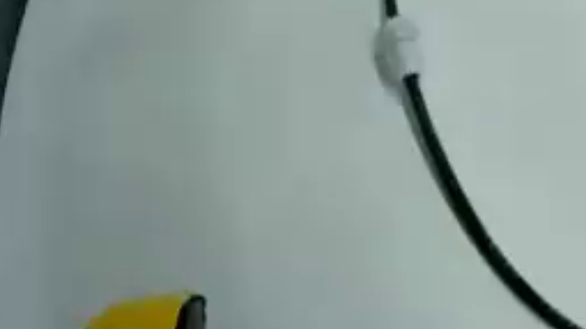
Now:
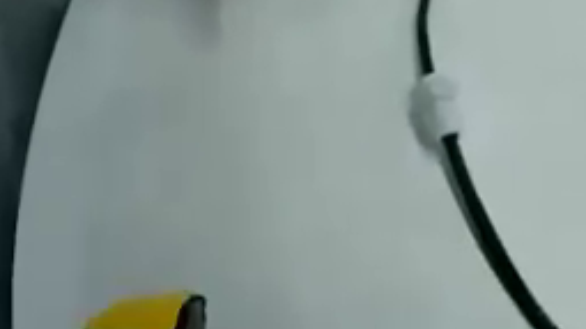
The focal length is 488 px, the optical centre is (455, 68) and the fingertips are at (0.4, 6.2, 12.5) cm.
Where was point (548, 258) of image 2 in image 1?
[505, 201]
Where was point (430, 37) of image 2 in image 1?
out of view
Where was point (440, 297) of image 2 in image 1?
[400, 235]
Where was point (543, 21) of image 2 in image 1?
out of view
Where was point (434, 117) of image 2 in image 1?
[397, 58]
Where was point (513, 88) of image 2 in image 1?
[475, 35]
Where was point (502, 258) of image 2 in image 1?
[460, 199]
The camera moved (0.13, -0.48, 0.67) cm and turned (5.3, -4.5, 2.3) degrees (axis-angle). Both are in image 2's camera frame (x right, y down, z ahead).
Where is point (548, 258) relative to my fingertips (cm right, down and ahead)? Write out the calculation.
In image 1: (505, 201)
Lens distortion: too large to triangulate
Depth ≈ 18.9 cm
Right of the camera ≈ 3.8 cm
Down from the camera ≈ 7.9 cm
Offset = (right, down, depth) − fingertips = (3.8, 7.9, 18.9) − (0.4, 6.2, 12.5) = (3.4, 1.7, 6.4) cm
Between the fingers? no
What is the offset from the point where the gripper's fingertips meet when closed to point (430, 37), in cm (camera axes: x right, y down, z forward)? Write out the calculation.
In image 1: out of view, so can't triangulate
Depth ≈ 27.6 cm
Right of the camera = (x − centre x) × depth ÷ focal length = (430 − 455) × 27.6 ÷ 488 = -1.4 cm
Down from the camera = (y − centre y) × depth ÷ focal length = (37 − 68) × 27.6 ÷ 488 = -1.8 cm
Offset = (right, down, depth) − fingertips = (-1.4, -1.8, 27.6) − (0.4, 6.2, 12.5) = (-1.8, -8.0, 15.1) cm
Between the fingers? no
